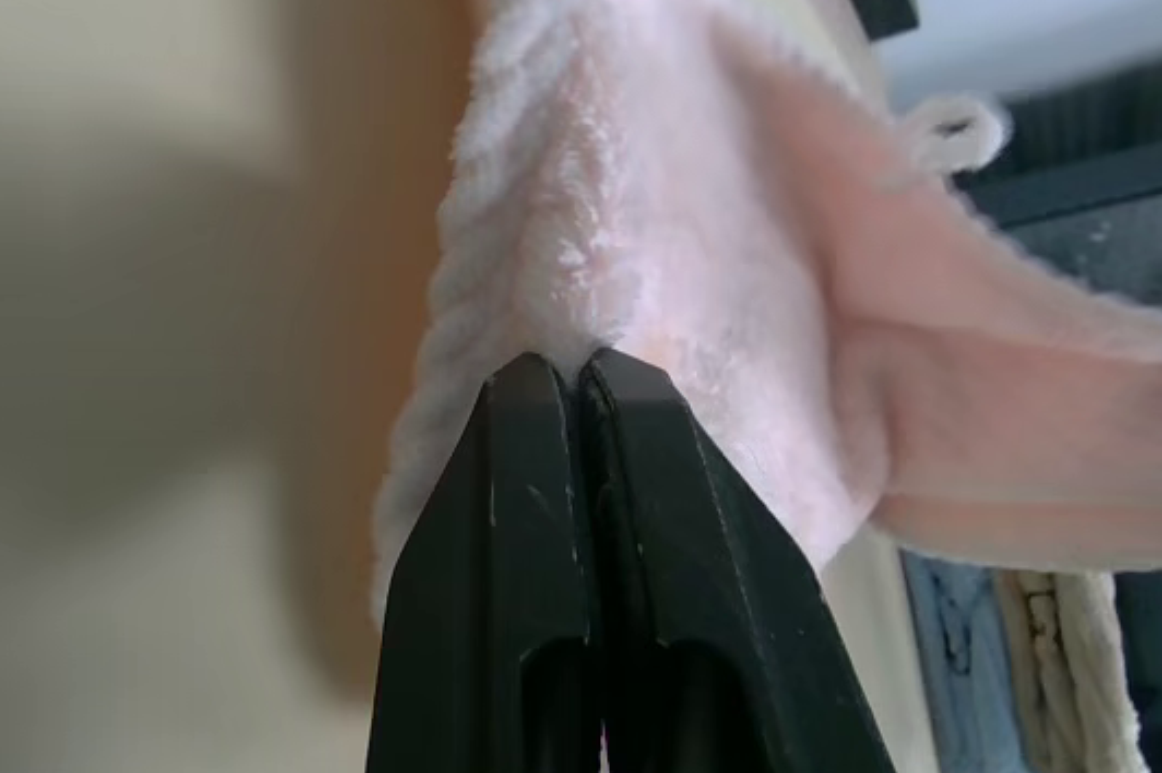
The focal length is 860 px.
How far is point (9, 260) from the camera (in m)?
0.078
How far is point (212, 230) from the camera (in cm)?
9.9
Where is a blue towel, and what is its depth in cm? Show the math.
Location: (959, 636)
Edge pixels: (929, 697), (1010, 677)
Size in the image = √((1010 - 929)² + (697 - 677)²) = 83 px
Real size ≈ 3.7 cm
Distance = focal length · real size / size in the image = 860 · 3.7 / 83 = 38.3 cm
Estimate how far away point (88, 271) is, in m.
0.085
